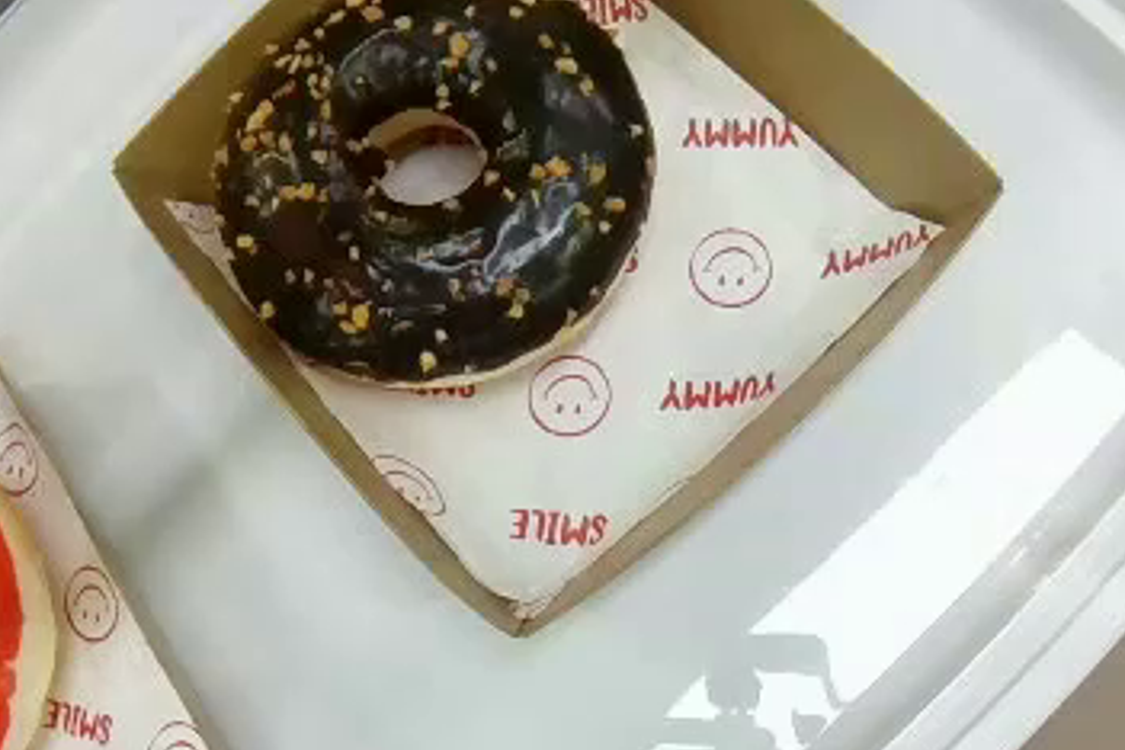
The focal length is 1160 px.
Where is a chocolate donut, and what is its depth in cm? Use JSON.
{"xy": [386, 290], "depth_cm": 22.7}
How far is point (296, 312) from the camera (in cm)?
23.3
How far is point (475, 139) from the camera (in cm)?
23.3
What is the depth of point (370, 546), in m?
0.252
